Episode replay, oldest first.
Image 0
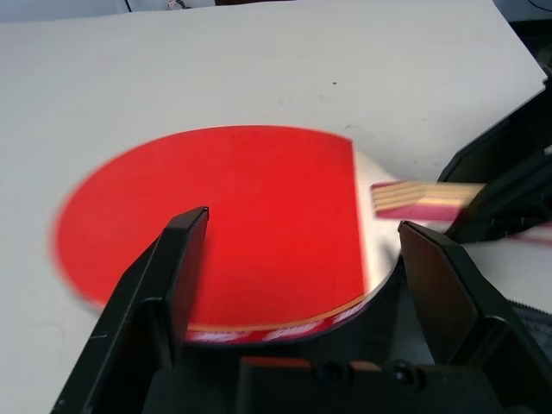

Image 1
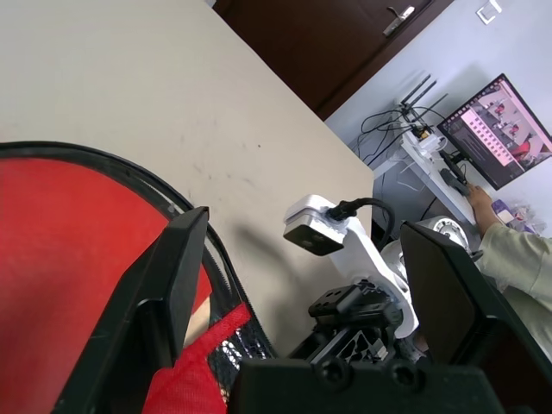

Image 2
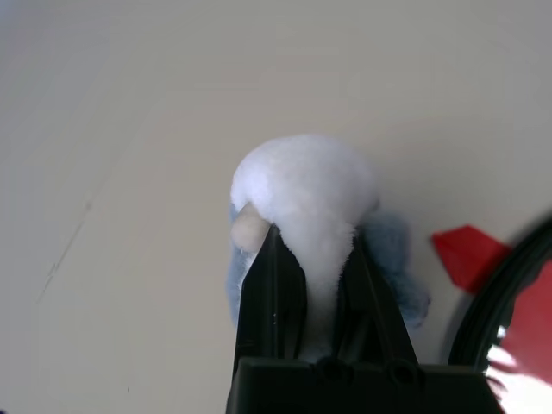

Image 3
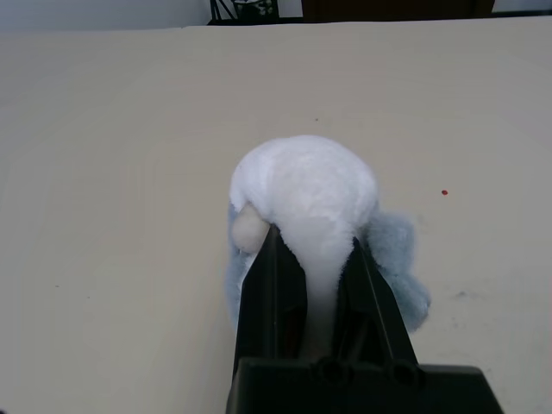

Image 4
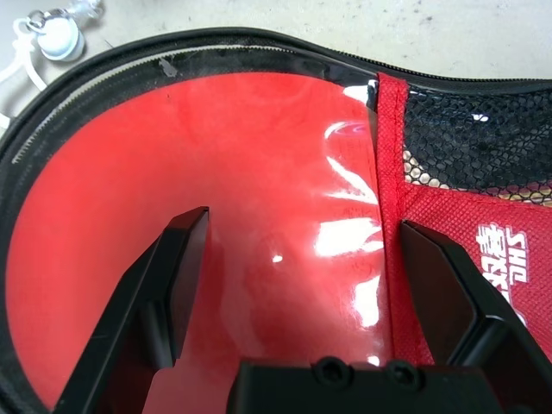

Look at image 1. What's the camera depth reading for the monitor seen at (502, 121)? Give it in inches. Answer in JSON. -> {"answer_in": 69.8}
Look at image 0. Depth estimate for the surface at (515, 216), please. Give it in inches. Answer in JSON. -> {"answer_in": 5.4}
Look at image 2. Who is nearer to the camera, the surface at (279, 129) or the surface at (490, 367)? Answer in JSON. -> {"answer": "surface at (490, 367)"}
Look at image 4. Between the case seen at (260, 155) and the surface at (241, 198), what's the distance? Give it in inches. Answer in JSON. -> {"answer_in": 0.7}
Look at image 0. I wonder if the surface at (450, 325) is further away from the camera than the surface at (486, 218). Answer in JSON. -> {"answer": false}
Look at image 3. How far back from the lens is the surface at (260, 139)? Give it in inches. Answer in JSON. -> {"answer_in": 13.7}
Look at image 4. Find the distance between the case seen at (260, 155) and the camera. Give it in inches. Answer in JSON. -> {"answer_in": 5.2}
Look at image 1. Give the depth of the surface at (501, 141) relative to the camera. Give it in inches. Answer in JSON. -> {"answer_in": 71.5}
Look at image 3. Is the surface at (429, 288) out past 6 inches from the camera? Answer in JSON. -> {"answer": true}
